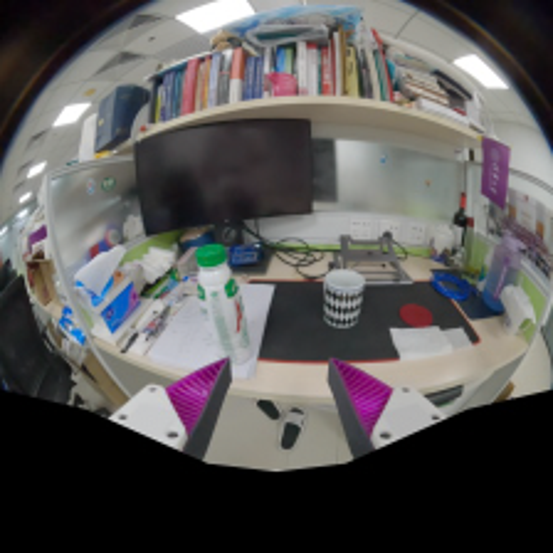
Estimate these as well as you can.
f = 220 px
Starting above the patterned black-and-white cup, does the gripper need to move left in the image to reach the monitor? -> yes
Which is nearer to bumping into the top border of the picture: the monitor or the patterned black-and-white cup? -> the monitor
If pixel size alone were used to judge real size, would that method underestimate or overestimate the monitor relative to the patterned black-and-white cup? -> underestimate
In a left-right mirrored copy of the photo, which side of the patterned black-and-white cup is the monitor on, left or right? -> right
